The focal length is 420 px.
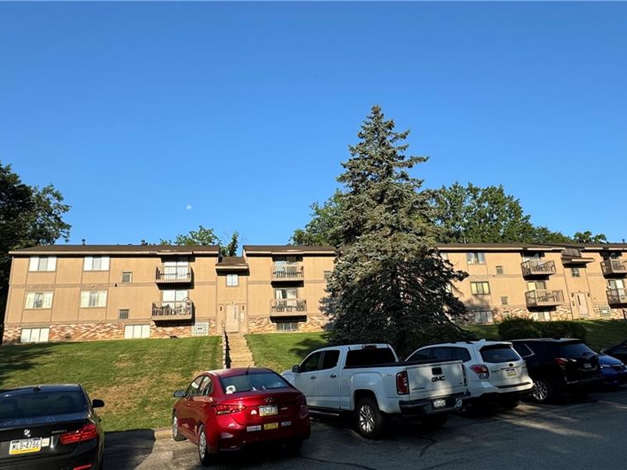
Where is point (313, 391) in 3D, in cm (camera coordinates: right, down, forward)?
(1, 384, 1028)

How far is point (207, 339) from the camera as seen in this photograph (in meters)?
29.1

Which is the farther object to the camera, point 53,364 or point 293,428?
point 53,364

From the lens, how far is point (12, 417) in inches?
249

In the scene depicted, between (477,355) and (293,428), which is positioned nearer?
(293,428)

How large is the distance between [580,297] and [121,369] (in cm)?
4258

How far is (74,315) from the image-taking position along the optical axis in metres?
34.5

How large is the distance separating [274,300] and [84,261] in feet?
53.2

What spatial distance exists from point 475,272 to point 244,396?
1473 inches

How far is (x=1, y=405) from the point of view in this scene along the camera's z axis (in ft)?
21.9

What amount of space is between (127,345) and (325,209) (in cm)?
3726

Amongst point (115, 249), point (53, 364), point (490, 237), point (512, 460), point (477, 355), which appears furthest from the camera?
point (490, 237)

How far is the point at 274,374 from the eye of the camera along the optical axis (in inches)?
330

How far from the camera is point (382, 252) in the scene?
20494 millimetres

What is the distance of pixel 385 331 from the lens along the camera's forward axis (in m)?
18.7

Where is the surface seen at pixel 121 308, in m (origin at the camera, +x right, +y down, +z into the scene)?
(-15.78, 6.07, 35.22)

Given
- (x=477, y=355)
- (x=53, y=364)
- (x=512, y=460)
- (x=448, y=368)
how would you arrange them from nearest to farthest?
(x=512, y=460) → (x=448, y=368) → (x=477, y=355) → (x=53, y=364)

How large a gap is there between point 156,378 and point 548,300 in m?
36.7

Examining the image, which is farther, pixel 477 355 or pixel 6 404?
pixel 477 355

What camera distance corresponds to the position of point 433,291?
780 inches

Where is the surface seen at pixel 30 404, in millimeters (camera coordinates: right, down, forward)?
(-4432, 2660, 6773)

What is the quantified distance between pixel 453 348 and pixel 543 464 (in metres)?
4.87

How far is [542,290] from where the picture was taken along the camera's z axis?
40.5 m
